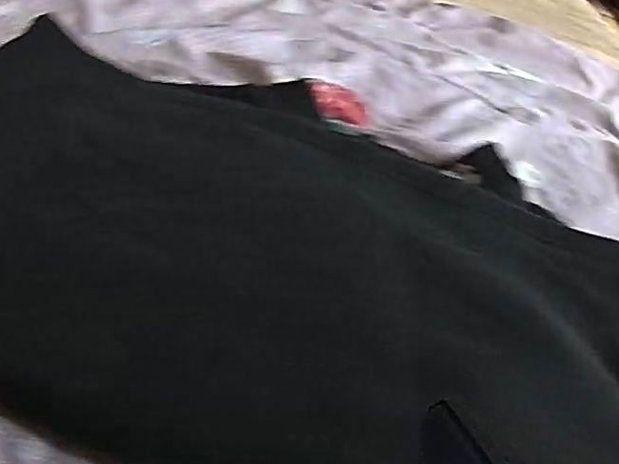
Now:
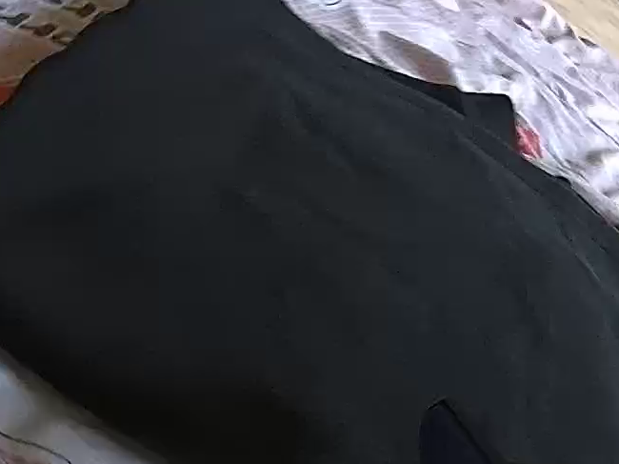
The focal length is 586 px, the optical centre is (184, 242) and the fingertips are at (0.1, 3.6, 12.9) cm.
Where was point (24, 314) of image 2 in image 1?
out of view
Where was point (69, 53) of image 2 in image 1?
out of view
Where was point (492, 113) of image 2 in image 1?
[292, 96]
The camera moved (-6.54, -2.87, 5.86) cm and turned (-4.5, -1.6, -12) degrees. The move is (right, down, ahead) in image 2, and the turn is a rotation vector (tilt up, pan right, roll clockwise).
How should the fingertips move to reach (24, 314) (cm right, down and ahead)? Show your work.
Same point in image 1: out of view, so can't triangulate
Depth by eye: about 13.6 cm
Right of the camera: about -3.9 cm
Down from the camera: about 1.7 cm
From the fingertips = (right, down, depth) - fingertips = (-3.9, 1.7, 13.6) - (0.1, 3.6, 12.9) = (-4.0, -1.9, 0.7) cm
Between the fingers? maybe
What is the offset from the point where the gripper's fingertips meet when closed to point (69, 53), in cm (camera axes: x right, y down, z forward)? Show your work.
Same point in image 1: out of view, so can't triangulate
Depth by eye: about 17.4 cm
Right of the camera: about -3.6 cm
Down from the camera: about -5.9 cm
From the fingertips = (right, down, depth) - fingertips = (-3.6, -5.9, 17.4) - (0.1, 3.6, 12.9) = (-3.7, -9.5, 4.5) cm
Between the fingers? no
